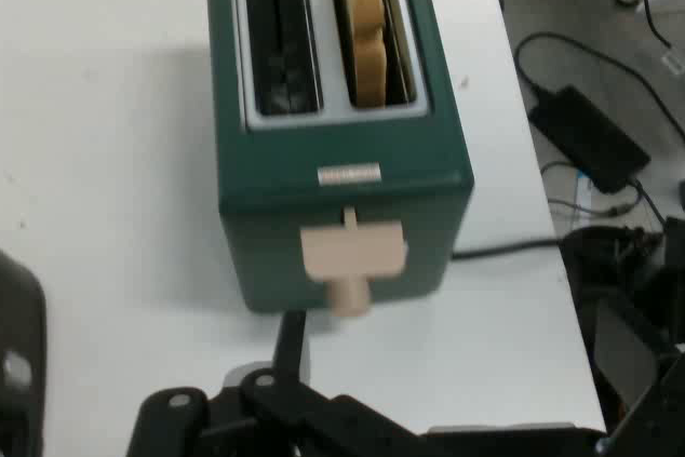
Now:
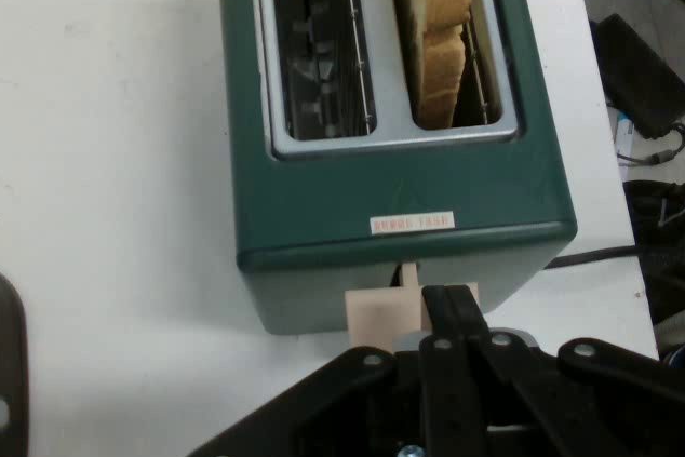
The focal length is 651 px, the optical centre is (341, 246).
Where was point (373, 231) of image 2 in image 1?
[320, 182]
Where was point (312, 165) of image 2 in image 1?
[275, 137]
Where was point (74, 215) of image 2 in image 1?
[86, 221]
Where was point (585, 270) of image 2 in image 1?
[516, 259]
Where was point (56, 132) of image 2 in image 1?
[74, 156]
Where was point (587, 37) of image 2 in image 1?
[513, 76]
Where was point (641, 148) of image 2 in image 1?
[599, 201]
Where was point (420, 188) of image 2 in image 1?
[356, 151]
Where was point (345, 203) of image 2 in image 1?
[299, 162]
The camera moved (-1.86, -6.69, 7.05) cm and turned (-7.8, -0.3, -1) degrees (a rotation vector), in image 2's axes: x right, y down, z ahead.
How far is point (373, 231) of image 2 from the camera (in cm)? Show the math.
In image 1: (320, 182)
Lens distortion: small
Corrected for the turn = (320, 182) rotated by (7.8, 0.3, 1) degrees = (325, 90)
Disparity in y = 90 − 231 = -141 px
Pixels from centre = 90 − 246 = -156 px
Depth = (focal length × move down − pixels from centre × move ahead) / disparity = (651 × (-6.69) − (-156) × 7.05) / (-141) = (-4355.19 − (-1099.8)) / (-141) = -3255.39 / (-141) = 23.1 cm
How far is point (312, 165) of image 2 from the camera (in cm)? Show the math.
In image 1: (275, 137)
Lens distortion: small
Corrected for the turn = (275, 137) rotated by (7.8, 0.3, 1) degrees = (279, 42)
Disparity in y = 42 − 165 = -123 px
Pixels from centre = 42 − 246 = -204 px
Depth = (focal length × move down − pixels from centre × move ahead) / disparity = (651 × (-6.69) − (-204) × 7.05) / (-123) = (-4355.19 − (-1438.2)) / (-123) = -2916.99 / (-123) = 23.7 cm
